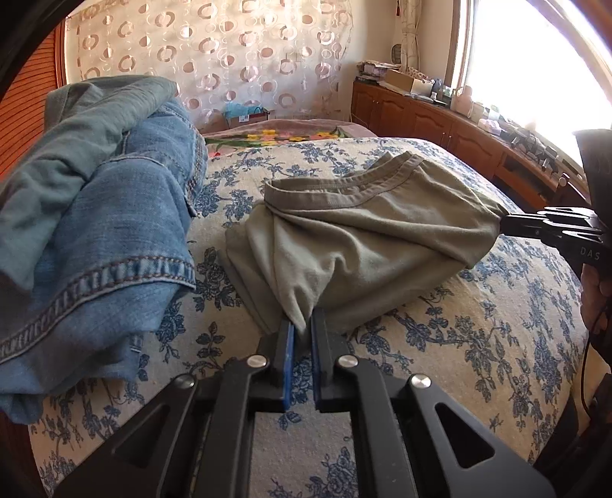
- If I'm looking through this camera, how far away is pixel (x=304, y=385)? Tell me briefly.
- The distance from the camera to pixel (x=304, y=385) is 115 millimetres.
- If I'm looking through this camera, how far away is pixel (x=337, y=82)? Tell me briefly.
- The estimated depth of pixel (x=337, y=82) from the camera is 1692 millimetres.
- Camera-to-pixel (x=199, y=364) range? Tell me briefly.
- The camera is separated from pixel (x=199, y=364) by 119 millimetres.
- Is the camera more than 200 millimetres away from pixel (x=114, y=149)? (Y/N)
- N.
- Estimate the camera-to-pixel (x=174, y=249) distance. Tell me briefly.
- Pixel (x=174, y=249) lies at roughly 88 millimetres from the camera.
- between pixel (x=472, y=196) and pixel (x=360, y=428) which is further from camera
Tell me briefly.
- Comparing pixel (x=360, y=428) and pixel (x=472, y=196), the more distant object is pixel (x=472, y=196).
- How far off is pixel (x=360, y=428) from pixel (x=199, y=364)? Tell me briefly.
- The estimated distance from pixel (x=360, y=428) to pixel (x=199, y=364) is 107 millimetres.
